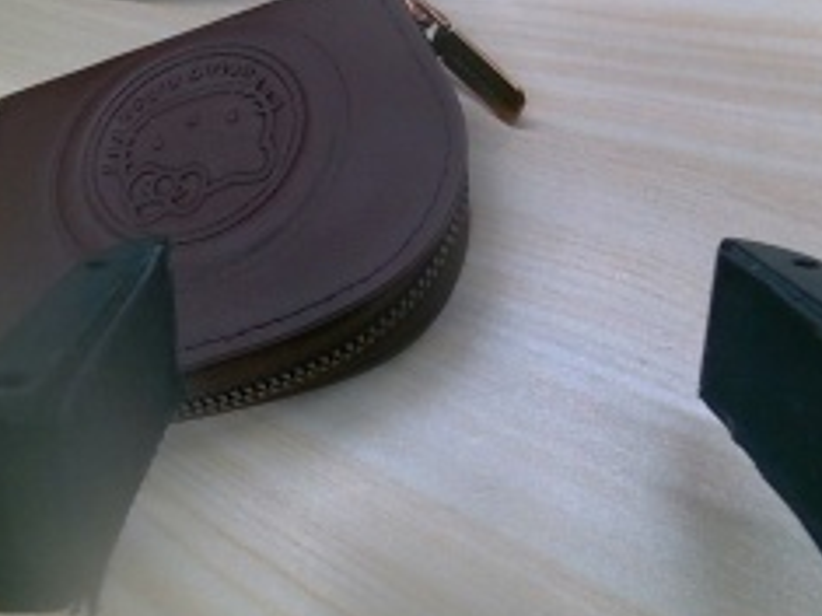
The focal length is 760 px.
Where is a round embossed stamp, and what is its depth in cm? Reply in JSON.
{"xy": [197, 131], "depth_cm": 15.5}
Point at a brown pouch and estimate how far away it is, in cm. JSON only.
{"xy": [257, 141], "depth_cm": 15.0}
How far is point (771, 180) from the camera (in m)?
0.146
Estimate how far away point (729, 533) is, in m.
0.120
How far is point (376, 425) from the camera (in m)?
0.144
